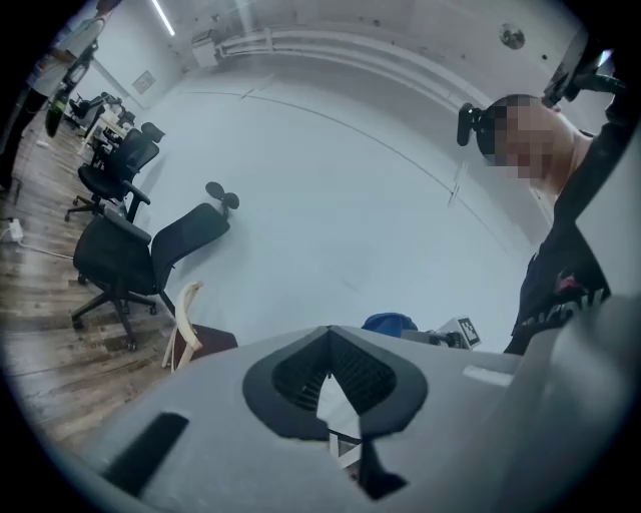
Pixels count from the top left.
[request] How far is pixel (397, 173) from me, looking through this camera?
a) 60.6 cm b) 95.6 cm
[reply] b
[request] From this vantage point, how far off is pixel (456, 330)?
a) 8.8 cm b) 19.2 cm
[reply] b
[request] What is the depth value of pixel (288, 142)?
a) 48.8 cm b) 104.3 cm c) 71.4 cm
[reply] b
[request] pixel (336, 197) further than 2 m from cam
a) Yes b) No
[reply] b
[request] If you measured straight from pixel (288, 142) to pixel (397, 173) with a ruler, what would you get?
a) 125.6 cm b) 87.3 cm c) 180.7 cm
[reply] b
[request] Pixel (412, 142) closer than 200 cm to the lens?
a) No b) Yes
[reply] b
